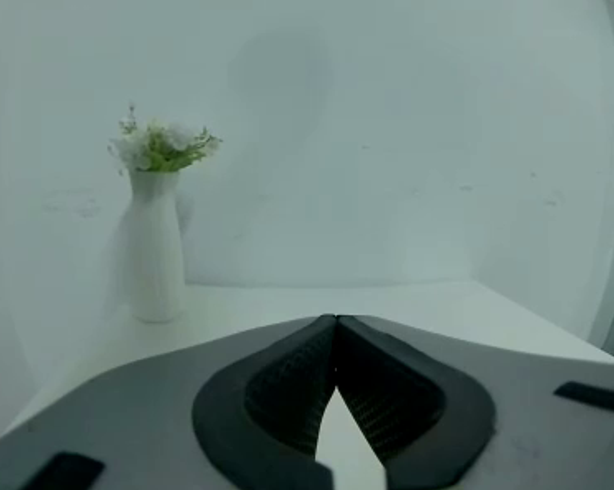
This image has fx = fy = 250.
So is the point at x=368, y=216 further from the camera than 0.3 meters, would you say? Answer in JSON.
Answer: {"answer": true}
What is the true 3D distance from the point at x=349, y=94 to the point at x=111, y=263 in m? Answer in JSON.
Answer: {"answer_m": 0.647}
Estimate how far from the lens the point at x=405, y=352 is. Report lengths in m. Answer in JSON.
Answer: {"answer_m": 0.077}
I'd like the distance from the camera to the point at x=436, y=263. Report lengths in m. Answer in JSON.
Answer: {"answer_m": 0.580}
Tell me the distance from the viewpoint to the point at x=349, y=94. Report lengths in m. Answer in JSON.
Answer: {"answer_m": 0.456}
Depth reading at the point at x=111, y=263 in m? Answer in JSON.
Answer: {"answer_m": 0.505}
